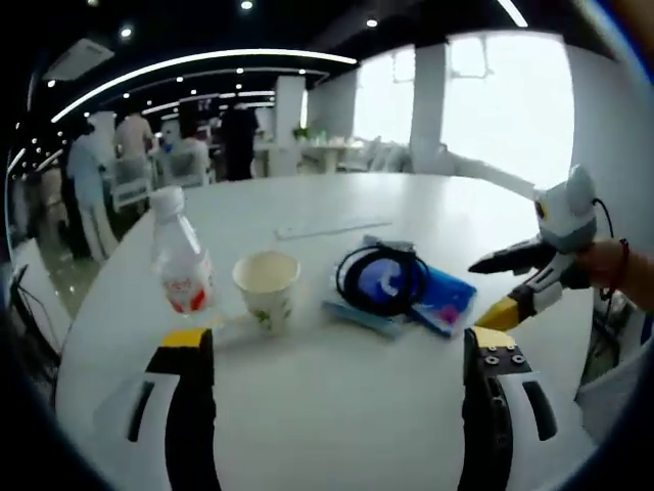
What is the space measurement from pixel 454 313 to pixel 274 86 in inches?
264.52

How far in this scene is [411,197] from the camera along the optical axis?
775mm

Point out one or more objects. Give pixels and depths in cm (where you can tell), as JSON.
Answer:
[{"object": "windows", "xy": [506, 102]}, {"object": "table", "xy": [337, 409], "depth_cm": 15.4}]

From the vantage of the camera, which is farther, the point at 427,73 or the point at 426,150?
the point at 427,73

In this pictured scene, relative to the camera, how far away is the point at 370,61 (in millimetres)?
3211

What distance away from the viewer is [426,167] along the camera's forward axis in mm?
1386

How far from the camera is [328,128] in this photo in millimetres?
5050

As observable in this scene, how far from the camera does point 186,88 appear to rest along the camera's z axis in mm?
3582

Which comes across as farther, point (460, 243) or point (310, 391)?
point (460, 243)

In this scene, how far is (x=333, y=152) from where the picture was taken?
11.424ft

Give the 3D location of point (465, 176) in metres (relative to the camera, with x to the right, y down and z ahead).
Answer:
(1.550, -0.759, 2.187)

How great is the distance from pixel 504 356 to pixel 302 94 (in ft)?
20.34

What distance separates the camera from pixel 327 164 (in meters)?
3.59

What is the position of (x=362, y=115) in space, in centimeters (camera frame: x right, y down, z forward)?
(53.4, -251.8, 385.0)

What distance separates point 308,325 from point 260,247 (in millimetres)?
212

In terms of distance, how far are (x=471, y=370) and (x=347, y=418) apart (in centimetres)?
13.6

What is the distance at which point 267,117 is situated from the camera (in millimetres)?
5244
